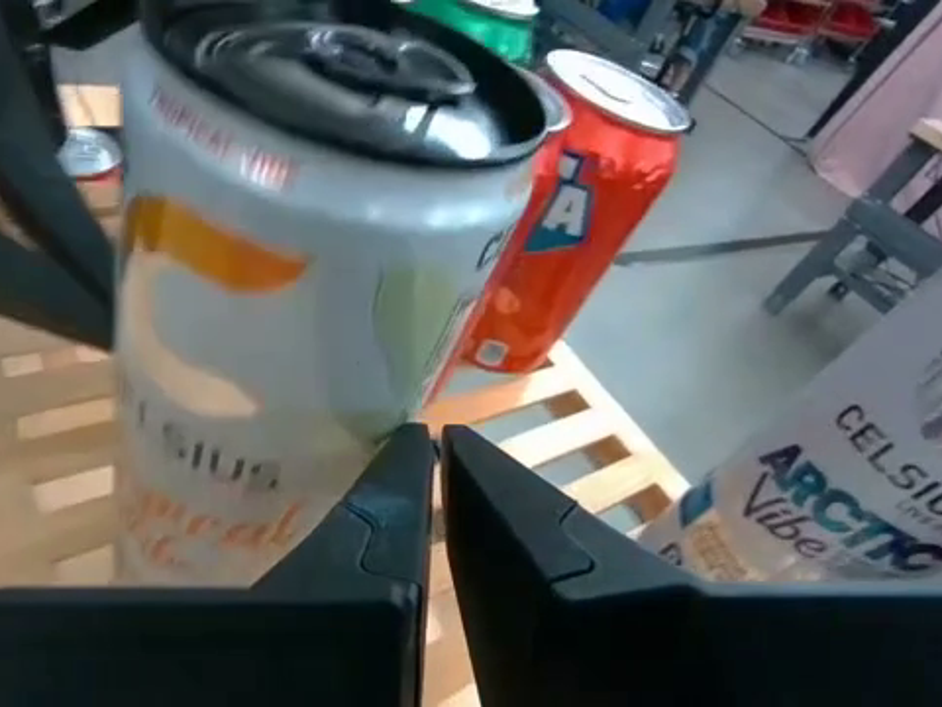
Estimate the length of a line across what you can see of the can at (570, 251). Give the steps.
Actual size: about 12.3 cm
Edge pixels: (538, 365), (624, 69)
Size in pixels = sqrt((624 - 538)^2 + (365 - 69)^2) = 308 px
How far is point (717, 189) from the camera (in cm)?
332.7
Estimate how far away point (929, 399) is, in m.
0.143
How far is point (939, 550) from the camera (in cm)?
15.2
